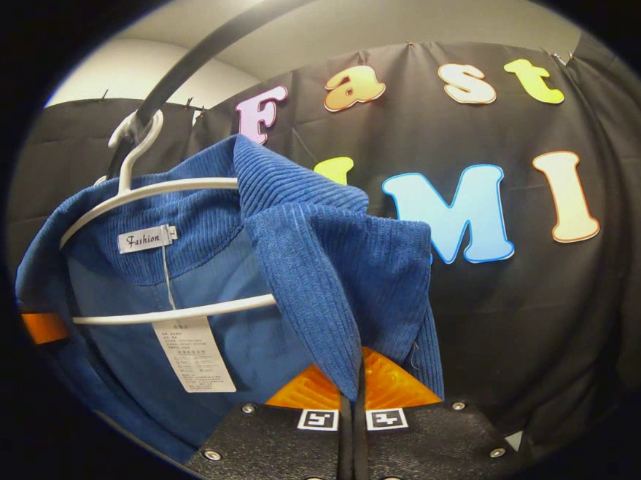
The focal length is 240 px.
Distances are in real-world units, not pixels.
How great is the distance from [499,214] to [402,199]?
27.5 cm

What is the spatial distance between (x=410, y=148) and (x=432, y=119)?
0.134 meters

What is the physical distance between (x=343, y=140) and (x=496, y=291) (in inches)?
26.70

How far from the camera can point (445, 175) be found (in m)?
0.541

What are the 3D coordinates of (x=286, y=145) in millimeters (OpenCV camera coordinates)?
(-130, -384, 774)

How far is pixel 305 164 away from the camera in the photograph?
741 millimetres

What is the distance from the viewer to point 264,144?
32.26 inches

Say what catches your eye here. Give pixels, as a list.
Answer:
- rail (213,46)

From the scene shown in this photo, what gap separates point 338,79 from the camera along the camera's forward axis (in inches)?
26.31

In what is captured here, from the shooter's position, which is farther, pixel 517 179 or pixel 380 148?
pixel 380 148

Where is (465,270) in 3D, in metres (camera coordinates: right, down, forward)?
(0.376, 0.092, 0.519)

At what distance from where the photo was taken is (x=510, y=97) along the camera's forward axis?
408 mm

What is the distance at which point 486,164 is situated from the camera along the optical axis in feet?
1.585

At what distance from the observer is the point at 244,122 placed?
2.790ft

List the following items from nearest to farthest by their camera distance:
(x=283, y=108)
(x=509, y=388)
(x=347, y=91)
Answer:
(x=509, y=388) → (x=347, y=91) → (x=283, y=108)

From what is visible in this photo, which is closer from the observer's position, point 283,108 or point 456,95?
point 456,95

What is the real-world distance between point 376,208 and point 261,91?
80.3 centimetres

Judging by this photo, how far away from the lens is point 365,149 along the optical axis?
0.644 m
